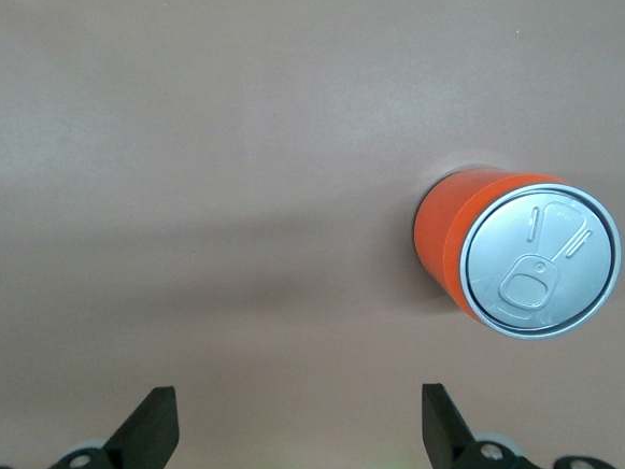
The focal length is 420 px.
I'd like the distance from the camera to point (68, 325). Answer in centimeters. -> 68.1 centimeters
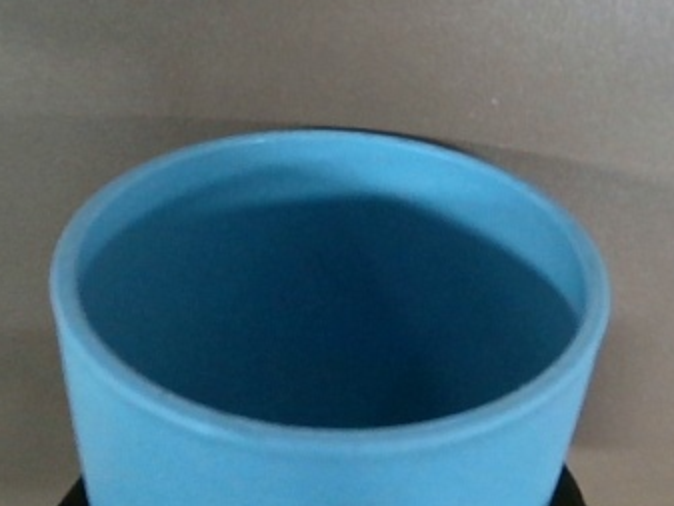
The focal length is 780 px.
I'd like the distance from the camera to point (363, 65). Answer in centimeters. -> 13.5 centimeters
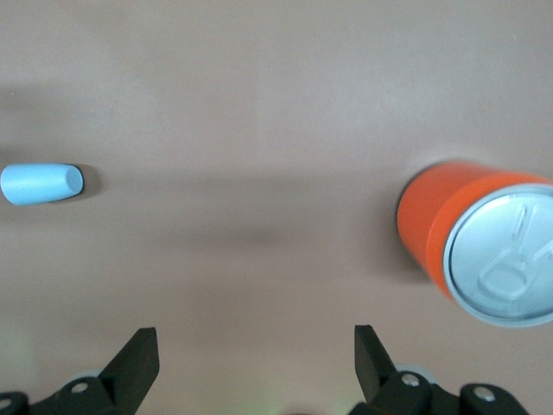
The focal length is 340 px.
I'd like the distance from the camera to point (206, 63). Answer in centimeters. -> 55.7 centimeters
